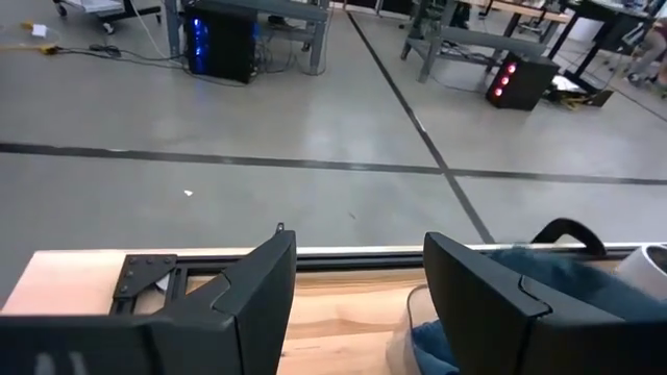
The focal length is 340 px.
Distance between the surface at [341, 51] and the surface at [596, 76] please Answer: Approximately 359 centimeters.
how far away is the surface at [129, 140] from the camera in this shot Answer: About 197 centimeters from the camera.
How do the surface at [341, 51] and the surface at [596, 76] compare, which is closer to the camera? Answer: The surface at [341, 51] is closer.
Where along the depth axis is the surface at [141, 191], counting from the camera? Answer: It's roughly 169 centimeters from the lens.
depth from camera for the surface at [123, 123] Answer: 206 centimeters from the camera.
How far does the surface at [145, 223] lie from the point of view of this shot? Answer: Around 155 centimeters.
